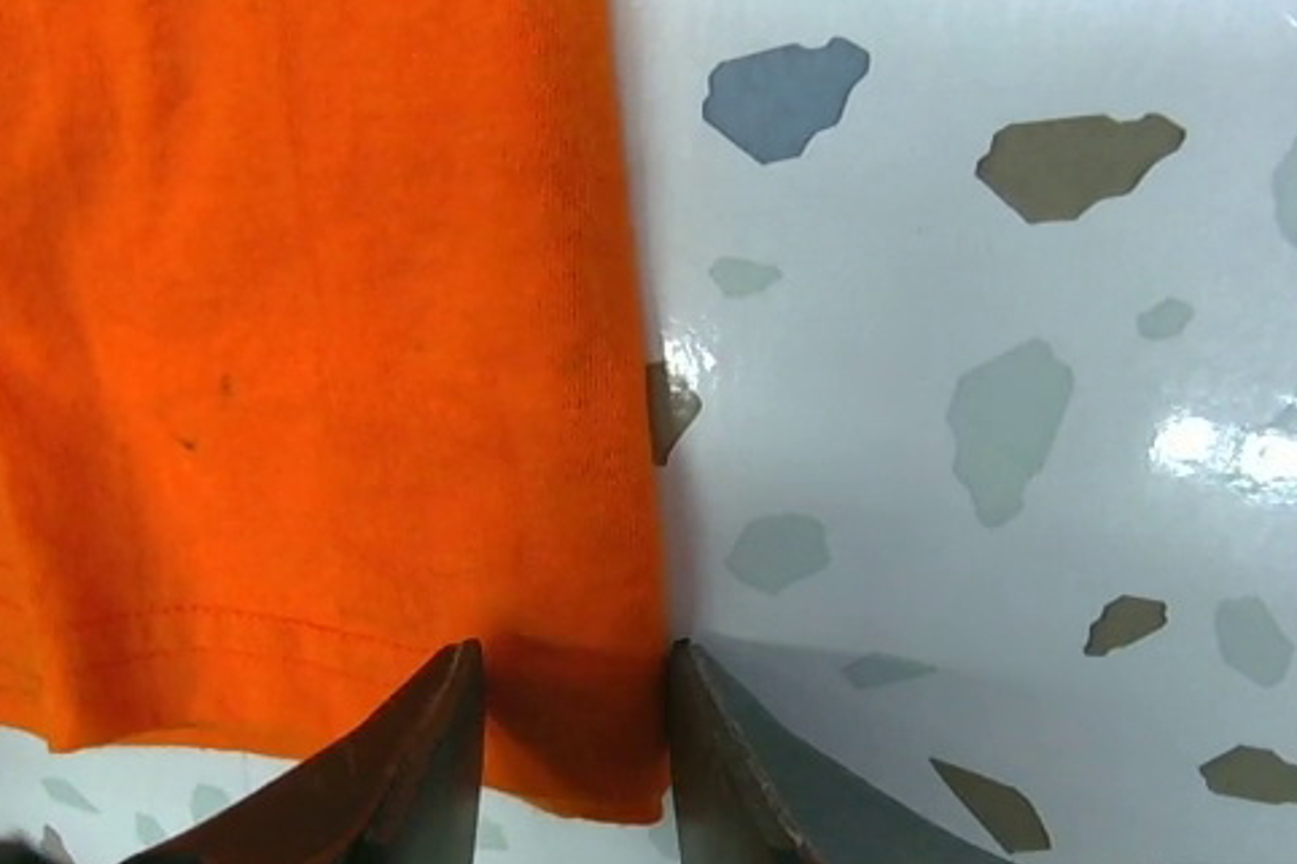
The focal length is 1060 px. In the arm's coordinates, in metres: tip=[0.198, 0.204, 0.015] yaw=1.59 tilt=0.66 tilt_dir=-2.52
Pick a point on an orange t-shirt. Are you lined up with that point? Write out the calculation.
Orange t-shirt: pixel (170, 318)
Spot straight below the gripper: (582, 663)
Offset right in the picture ≈ -0.066 m
Offset up in the picture ≈ 0.045 m
Picture right, in the arm's axes = (cos(yaw), sin(yaw)) = (cos(1.59), sin(1.59)) = (-0.019, 1.000)
Picture up, in the arm's axes = (-sin(yaw), cos(yaw)) = (-1.000, -0.019)
Move = offset right × picture right + offset up × picture up = -0.066 × (-0.019, 1.000) + 0.045 × (-1.000, -0.019) = (-0.044, -0.067) m
New position = tip + move = (0.198, 0.204) + (-0.044, -0.067) = (0.154, 0.137) m
Distance to move = √((-0.044)² + (-0.067)²) = 0.080 m
Lined up (within 0.02 m)? 0.080 ≥ 0.02, so no
